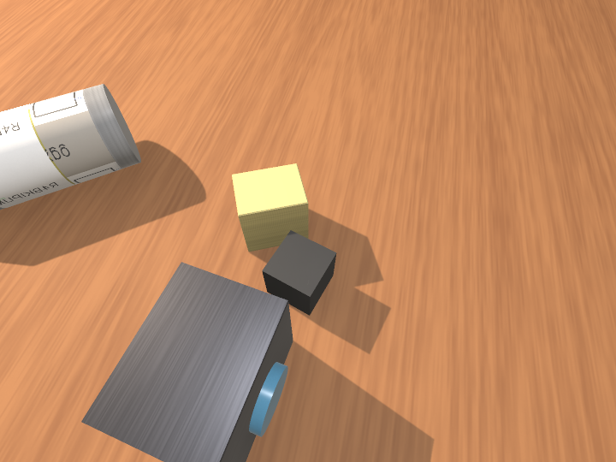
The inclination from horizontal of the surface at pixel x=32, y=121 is 17°.
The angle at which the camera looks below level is 58°.
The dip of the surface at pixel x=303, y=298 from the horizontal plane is 89°.
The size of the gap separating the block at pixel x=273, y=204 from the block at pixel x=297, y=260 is 0.9 cm.
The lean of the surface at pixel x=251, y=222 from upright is 0°.
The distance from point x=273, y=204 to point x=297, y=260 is 4.0 cm.
